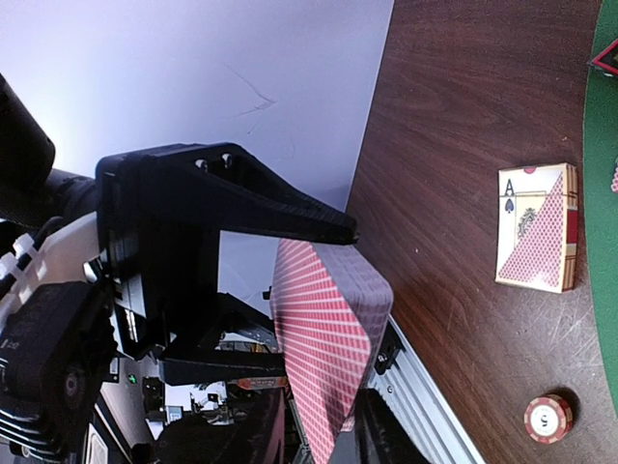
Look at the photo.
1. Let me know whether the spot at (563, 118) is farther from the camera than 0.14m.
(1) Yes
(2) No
1
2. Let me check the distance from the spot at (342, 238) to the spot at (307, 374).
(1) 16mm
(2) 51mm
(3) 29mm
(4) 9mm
2
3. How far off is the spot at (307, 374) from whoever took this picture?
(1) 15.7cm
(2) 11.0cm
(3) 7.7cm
2
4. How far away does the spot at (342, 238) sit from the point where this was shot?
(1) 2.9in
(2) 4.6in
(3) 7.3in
2
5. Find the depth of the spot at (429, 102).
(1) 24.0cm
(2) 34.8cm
2
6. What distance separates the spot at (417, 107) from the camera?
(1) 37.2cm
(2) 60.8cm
1
